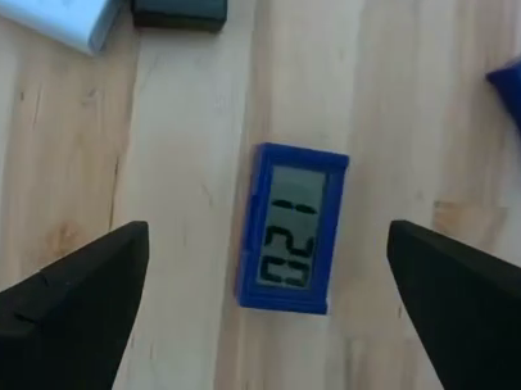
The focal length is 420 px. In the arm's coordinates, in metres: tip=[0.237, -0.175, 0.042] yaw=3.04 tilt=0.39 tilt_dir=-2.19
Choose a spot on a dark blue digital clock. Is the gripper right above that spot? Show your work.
Dark blue digital clock: at (297, 189)
Going straight down, the gripper lands at: (232, 210)
Offset right in the image ≈ 0.021 m
Offset up in the image ≈ 0.009 m
Image right, in the arm's axes = (cos(yaw), sin(yaw)) = (cos(3.04), sin(3.04)) = (-0.995, 0.101)
Image up, in the arm's axes = (-sin(yaw), cos(yaw)) = (-0.101, -0.995)
Move = offset right * image right + offset up * image up = 0.021 * (-0.995, 0.101) + 0.009 * (-0.101, -0.995) = (-0.022, -0.007) m
Goal = tip + move = (0.237, -0.175) + (-0.022, -0.007) = (0.215, -0.182) m
Length of the move = sqrt((-0.022)^2 + (-0.007)^2) = 0.023 m
Lined up (within 0.02 m)? 0.023 >= 0.02, so no
